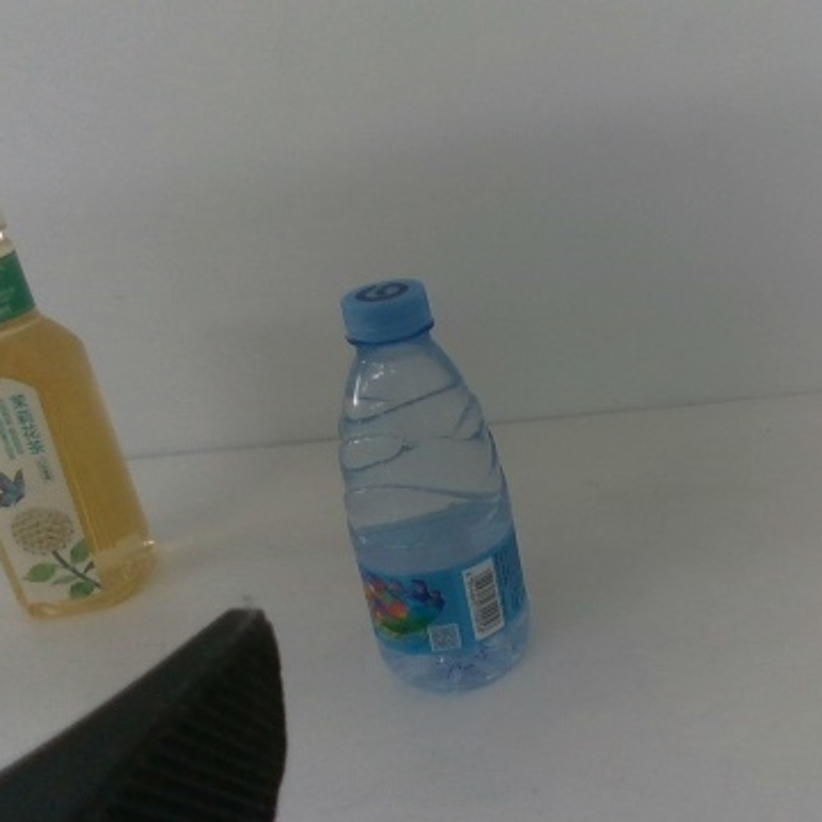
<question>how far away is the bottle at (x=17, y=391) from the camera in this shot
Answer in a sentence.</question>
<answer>The depth at the bottle at (x=17, y=391) is 46.5cm.</answer>
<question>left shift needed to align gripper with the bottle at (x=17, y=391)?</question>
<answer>yes</answer>
